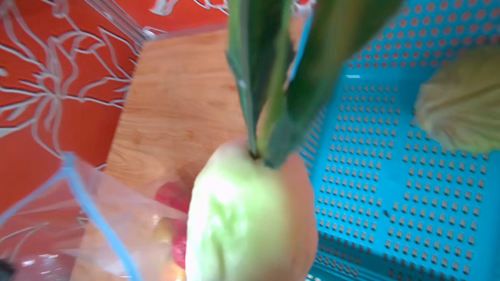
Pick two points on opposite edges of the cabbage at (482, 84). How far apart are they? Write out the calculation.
Real size ~ 9.6 cm
Edges: (482, 47), (482, 152)
Size in pixels = 152 - 47 = 105 px
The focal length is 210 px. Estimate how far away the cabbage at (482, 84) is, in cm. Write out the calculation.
Depth = focal length * real size / size in pixels = 210 * 9.6 / 105 = 19.2 cm
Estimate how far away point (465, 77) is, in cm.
20.2
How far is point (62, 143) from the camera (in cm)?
56.2
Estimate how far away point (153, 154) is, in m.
0.521
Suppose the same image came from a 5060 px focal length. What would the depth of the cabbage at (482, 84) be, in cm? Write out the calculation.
Depth = focal length * real size / size in pixels = 5060 * 9.6 / 105 = 462.6 cm
